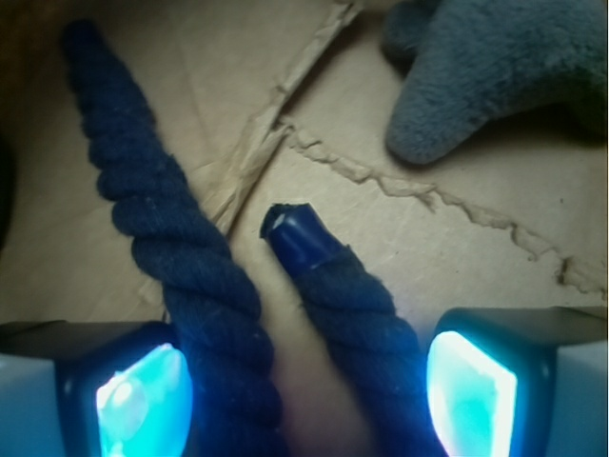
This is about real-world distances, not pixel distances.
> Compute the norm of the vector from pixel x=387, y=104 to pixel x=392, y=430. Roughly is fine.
about 79 mm
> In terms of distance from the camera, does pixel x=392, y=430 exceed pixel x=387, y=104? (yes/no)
no
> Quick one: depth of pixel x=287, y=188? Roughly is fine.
about 81 mm
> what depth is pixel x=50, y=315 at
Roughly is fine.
about 80 mm
